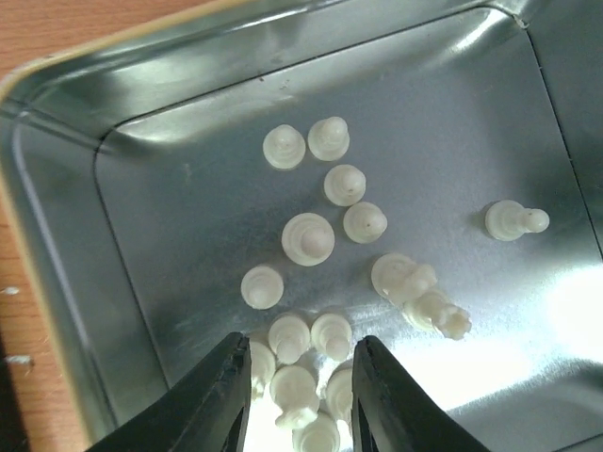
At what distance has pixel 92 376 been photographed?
0.095m

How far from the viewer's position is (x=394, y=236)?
5.69 inches

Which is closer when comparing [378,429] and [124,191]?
[378,429]

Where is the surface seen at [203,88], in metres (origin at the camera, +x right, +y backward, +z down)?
(-0.036, -0.136, -0.050)

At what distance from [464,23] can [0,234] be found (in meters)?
0.200

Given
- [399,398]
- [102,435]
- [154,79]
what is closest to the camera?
[399,398]

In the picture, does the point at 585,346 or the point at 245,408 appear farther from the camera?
the point at 585,346

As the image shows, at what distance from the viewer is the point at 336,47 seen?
0.140m

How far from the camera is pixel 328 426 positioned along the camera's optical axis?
13.8cm

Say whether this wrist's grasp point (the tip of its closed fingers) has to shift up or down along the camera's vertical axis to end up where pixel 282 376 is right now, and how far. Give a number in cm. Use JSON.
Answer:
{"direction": "down", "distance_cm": 2.4}

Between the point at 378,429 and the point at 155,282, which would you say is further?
the point at 155,282

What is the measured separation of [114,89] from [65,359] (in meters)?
0.077

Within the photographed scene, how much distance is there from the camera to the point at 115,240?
14.0 centimetres

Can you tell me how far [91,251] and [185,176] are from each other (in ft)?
0.138

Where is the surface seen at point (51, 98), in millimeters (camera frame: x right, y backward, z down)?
(-68, -99, -34)

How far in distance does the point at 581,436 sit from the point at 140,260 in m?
0.189

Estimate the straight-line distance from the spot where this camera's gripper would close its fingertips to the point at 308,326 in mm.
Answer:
48

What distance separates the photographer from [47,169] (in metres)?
0.105

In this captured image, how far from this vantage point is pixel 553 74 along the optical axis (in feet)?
0.468

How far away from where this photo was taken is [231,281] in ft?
0.465

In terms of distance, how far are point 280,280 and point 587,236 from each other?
0.125 metres

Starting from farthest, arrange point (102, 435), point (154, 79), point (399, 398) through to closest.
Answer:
point (154, 79)
point (102, 435)
point (399, 398)

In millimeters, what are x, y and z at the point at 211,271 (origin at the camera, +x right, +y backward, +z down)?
(-34, -141, 18)

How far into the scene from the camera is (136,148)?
14.0 centimetres

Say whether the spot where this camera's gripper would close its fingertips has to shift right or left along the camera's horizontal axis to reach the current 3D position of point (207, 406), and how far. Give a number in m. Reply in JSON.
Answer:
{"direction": "left", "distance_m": 0.017}

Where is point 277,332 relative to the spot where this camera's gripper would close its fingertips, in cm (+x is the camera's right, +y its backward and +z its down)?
(-1.0, -4.4, 0.9)

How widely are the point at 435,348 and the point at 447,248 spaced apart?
4.0 centimetres
